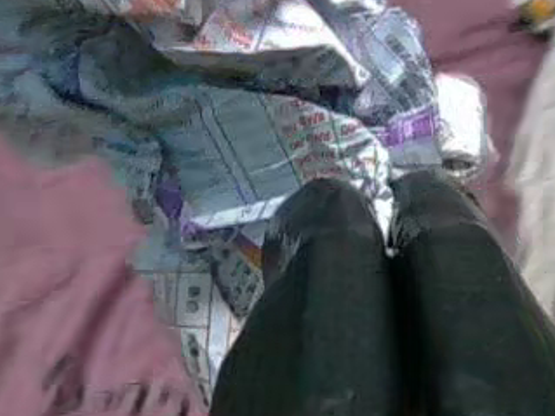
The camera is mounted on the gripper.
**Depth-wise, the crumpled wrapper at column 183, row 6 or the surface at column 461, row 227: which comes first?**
The surface at column 461, row 227.

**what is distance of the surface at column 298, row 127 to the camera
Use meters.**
Roughly 0.11 m.

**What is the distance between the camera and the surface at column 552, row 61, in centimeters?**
Roughly 78 cm.

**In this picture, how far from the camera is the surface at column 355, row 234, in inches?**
Roughly 3 in.

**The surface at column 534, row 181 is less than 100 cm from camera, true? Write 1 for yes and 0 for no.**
1

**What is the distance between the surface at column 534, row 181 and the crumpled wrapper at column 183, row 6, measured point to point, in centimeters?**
Roughly 58 cm.

